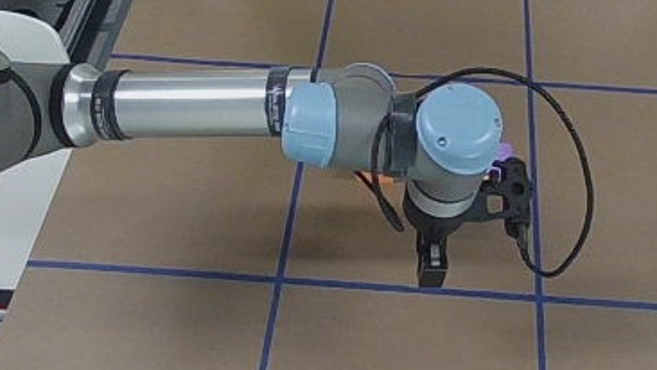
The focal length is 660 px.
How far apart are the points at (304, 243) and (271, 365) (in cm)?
18.7
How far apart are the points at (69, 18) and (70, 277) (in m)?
1.50
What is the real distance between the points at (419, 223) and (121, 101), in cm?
34.6
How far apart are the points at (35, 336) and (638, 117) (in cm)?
103.4
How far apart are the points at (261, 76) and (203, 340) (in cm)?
47.3
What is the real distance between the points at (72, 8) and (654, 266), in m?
2.08
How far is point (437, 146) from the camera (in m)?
0.56
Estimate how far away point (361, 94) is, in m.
0.60
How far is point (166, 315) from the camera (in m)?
0.99
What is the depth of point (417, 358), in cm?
95.5
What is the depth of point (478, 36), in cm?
130.3
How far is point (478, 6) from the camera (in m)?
1.35
